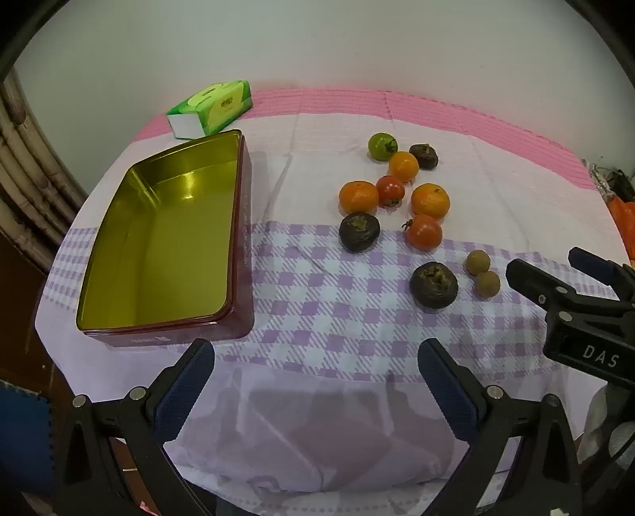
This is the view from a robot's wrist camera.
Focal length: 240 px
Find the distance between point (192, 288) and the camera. 21.0 centimeters.
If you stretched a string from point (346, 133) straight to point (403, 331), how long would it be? 28.4 centimeters.
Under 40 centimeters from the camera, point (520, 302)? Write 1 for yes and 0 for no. 1
